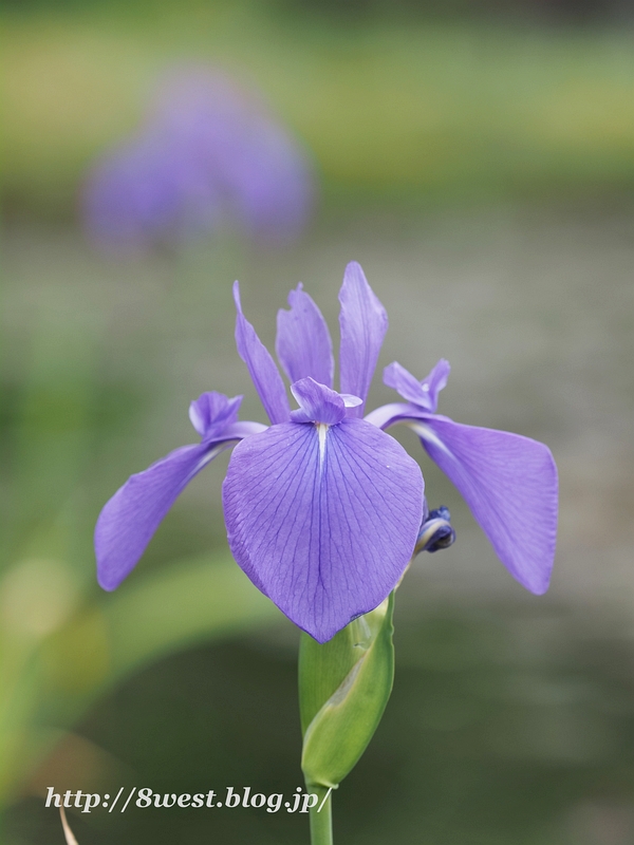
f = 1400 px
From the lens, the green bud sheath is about 33.2 cm away.
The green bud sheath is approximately 2.1 cm in width.
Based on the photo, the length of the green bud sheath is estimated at 4.9 cm.
